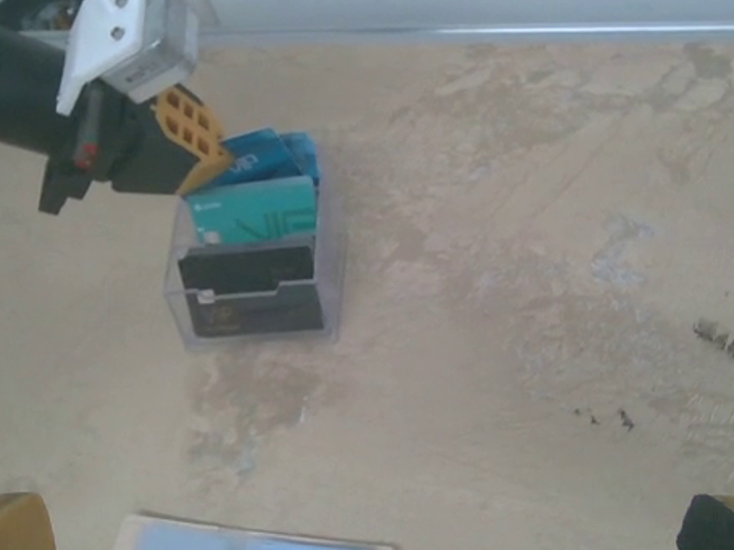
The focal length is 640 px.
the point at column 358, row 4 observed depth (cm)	69
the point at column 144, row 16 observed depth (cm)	28
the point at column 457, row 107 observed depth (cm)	52
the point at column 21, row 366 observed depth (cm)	45
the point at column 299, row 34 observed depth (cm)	63
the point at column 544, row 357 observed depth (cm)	37
